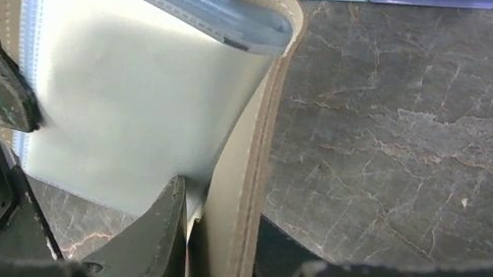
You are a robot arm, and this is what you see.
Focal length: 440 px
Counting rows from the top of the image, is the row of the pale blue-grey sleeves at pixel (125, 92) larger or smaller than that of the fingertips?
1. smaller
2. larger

1.

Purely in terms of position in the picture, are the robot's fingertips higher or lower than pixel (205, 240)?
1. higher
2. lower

1.

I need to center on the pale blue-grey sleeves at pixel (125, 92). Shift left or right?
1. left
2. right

1.

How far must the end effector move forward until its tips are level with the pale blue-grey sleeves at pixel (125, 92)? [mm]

6 mm

